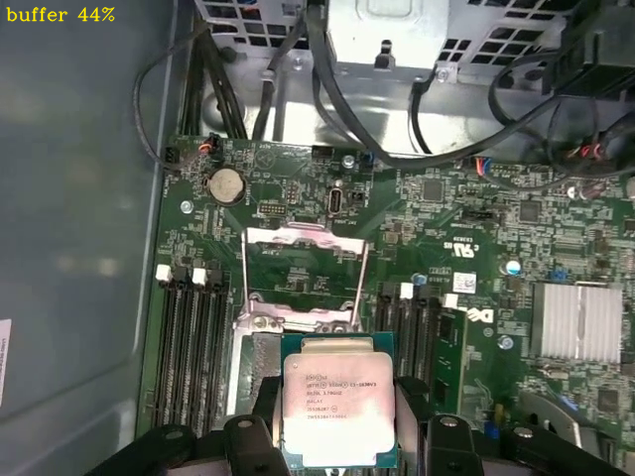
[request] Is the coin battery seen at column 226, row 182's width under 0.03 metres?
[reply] yes
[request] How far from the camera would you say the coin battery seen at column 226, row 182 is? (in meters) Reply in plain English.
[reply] The distance from the camera to the coin battery seen at column 226, row 182 is 0.231 metres.
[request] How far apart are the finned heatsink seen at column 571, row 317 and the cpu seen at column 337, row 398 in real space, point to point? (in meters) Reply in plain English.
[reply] The finned heatsink seen at column 571, row 317 and the cpu seen at column 337, row 398 sit about 0.151 metres from each other.
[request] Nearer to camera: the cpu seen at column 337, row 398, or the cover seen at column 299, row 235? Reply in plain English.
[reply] Checking the cpu seen at column 337, row 398 against the cover seen at column 299, row 235, the one with less depth is the cpu.
